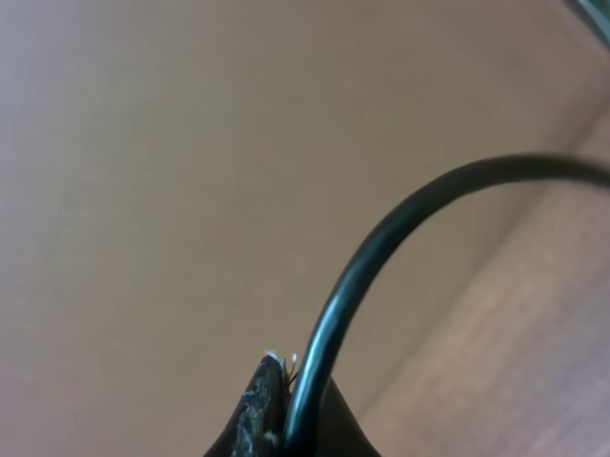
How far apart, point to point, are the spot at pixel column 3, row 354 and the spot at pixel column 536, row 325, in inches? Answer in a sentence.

The direct distance between the spot at pixel column 3, row 354 and the spot at pixel column 536, row 325 works out to 16.8 inches.

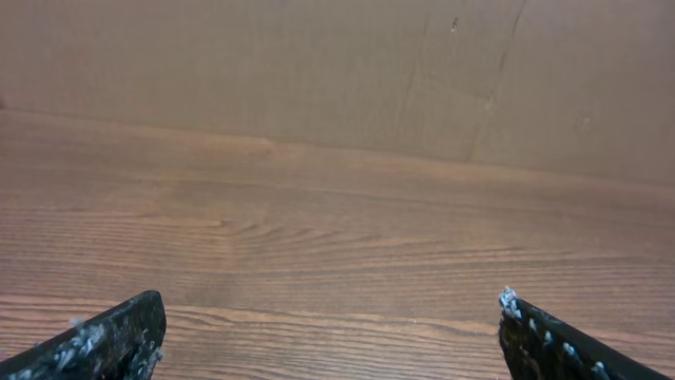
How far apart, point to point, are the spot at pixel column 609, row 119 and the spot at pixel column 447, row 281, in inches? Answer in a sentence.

The direct distance between the spot at pixel column 609, row 119 and the spot at pixel column 447, row 281 works out to 20.6 inches.

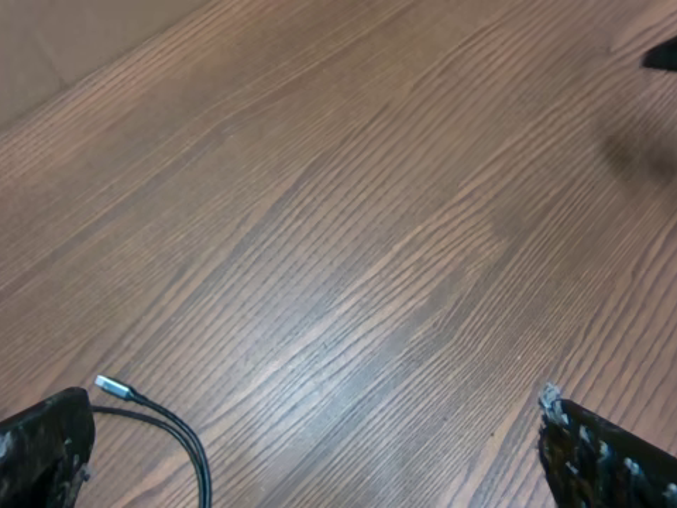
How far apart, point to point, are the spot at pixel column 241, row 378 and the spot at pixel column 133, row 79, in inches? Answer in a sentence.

The direct distance between the spot at pixel column 241, row 378 and the spot at pixel column 133, row 79 works out to 13.8 inches.

